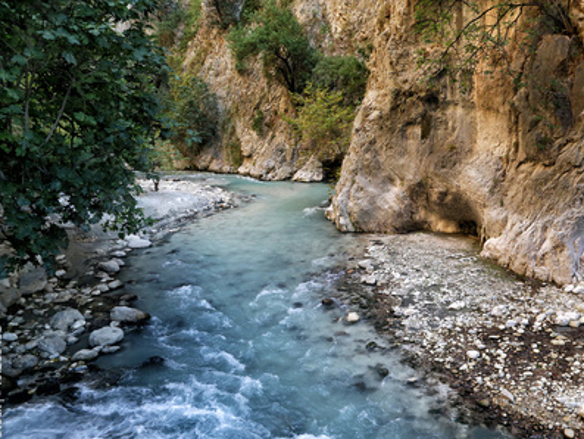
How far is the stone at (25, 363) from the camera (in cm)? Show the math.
Endpoints: (12, 364), (38, 359)
Actual span ~ 39.2 cm
Span in pixels = sqrt((38 - 12)**2 + (364 - 359)**2) = 26 px
Focal length ~ 370 px
Distance = focal length * actual span / span in pixels = 370 * 39.2 / 26 = 557.8 cm
